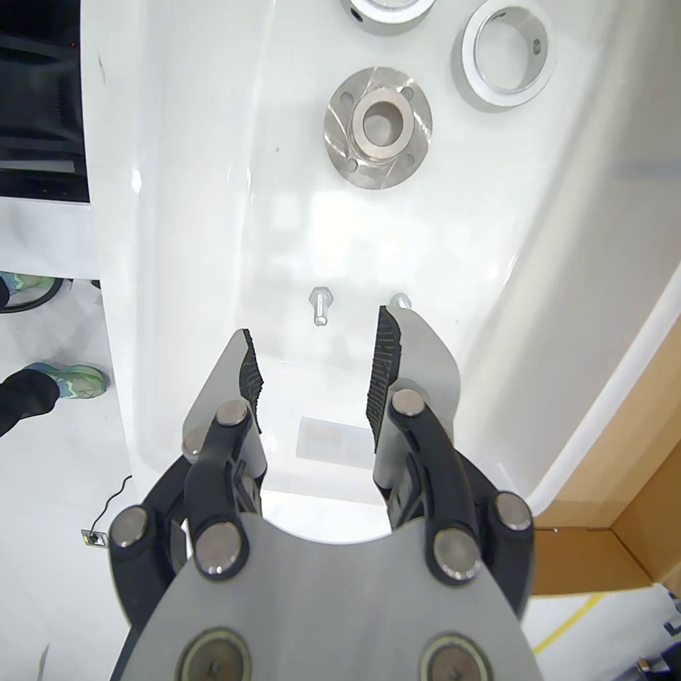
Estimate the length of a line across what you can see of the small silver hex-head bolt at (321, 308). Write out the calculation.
Physical size ≈ 2.5 cm
Endpoints: (321, 286), (321, 326)
Size in pixels = 326 - 286 = 40 px
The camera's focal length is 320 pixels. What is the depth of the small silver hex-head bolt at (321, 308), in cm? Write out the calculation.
Distance = focal length × physical size / size in pixels = 320 × 2.5 / 40 = 20.0 cm
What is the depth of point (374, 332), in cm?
21.8
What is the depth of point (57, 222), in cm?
48.4
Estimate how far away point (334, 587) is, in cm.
5.3
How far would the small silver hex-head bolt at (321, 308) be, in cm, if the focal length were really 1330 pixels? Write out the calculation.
Distance = focal length × physical size / size in pixels = 1330 × 2.5 / 40 = 83.1 cm
